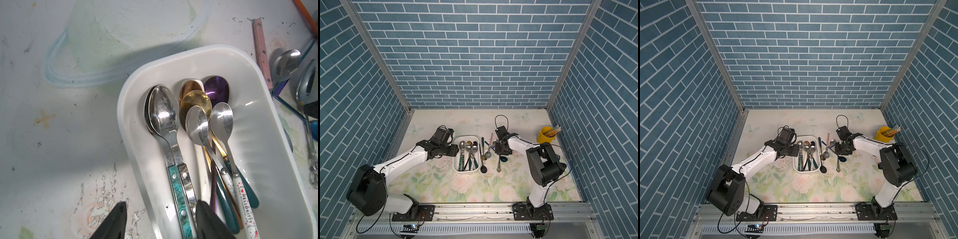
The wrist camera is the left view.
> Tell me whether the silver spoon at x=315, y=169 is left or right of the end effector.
Right for the silver spoon at x=315, y=169.
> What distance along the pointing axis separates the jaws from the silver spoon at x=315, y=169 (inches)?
4.4 inches in the pointing direction.
